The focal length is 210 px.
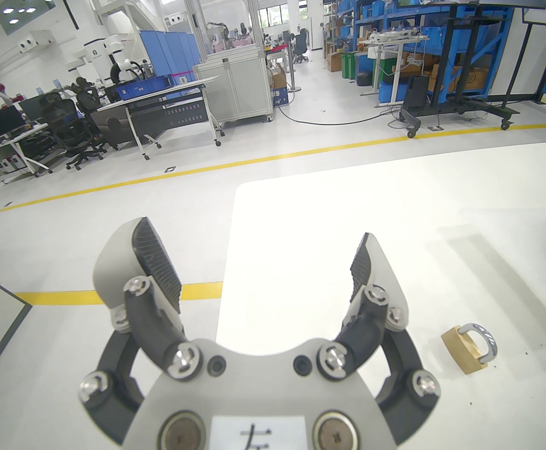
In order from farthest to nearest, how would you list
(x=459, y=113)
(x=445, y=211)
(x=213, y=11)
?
(x=213, y=11) > (x=459, y=113) > (x=445, y=211)

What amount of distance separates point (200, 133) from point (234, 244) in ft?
10.710

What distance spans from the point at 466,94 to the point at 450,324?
10.895 feet

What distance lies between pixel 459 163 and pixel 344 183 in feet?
0.893

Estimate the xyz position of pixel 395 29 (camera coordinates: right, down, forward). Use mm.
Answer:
(1707, -2561, 2420)

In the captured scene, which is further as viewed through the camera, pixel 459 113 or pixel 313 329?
pixel 459 113

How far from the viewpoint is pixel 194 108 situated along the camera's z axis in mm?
2589

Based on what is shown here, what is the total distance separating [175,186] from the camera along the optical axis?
6.771 ft

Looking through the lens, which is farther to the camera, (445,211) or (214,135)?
(214,135)

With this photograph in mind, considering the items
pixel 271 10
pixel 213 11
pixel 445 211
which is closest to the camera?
pixel 445 211

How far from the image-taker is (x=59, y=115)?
2.779m

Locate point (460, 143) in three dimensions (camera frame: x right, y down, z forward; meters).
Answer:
(1.734, -0.720, 1.689)

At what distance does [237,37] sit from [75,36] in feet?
16.780

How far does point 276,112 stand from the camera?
3.181 metres

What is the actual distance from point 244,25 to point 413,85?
89.50 inches

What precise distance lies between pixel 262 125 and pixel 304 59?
519.3 cm

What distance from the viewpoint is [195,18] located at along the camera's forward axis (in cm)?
232.8

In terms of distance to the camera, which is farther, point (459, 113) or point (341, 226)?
point (459, 113)

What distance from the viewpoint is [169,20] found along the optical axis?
179.85 inches

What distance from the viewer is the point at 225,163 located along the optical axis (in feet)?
7.340

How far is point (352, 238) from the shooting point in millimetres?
348

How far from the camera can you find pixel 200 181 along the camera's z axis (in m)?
2.038

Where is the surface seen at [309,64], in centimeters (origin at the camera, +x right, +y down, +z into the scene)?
(133.0, -477.6, 584.9)
